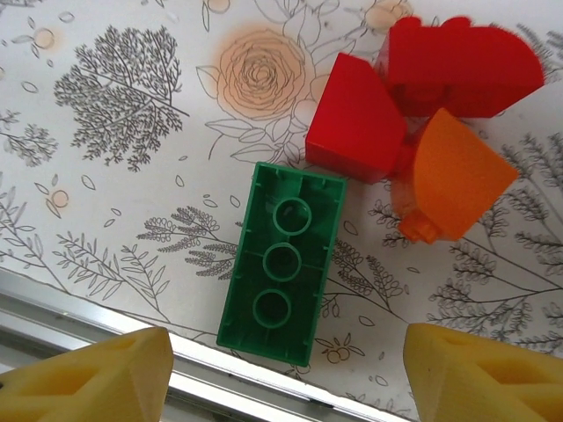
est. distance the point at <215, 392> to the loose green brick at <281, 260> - 6.1 cm
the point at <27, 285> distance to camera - 14.3 cm
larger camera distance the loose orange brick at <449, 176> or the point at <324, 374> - The point at <324, 374>
